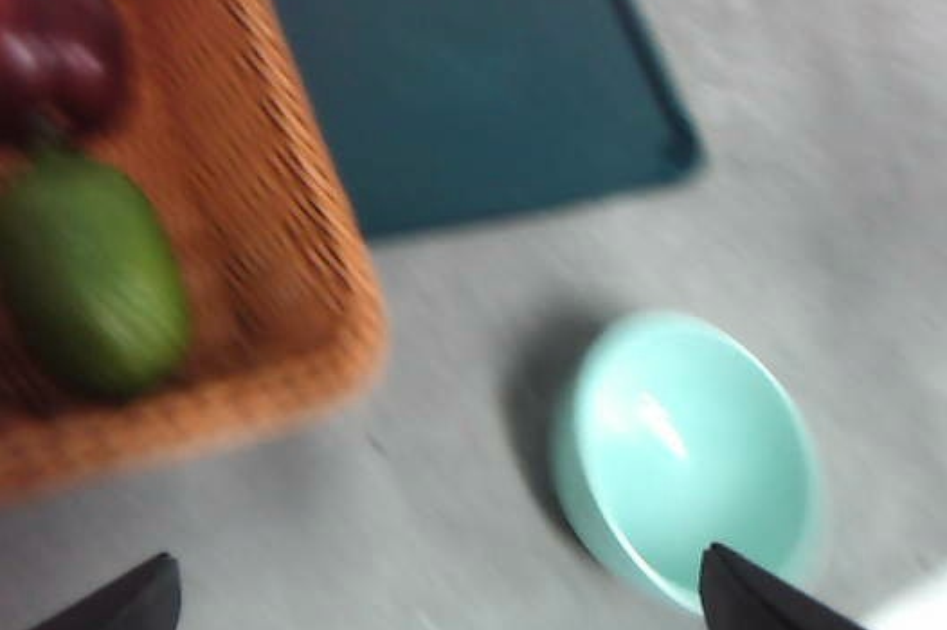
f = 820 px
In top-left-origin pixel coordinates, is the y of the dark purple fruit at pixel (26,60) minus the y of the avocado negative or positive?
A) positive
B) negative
B) negative
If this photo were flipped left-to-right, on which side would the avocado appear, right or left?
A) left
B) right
B) right
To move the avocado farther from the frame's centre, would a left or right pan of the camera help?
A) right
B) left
A) right
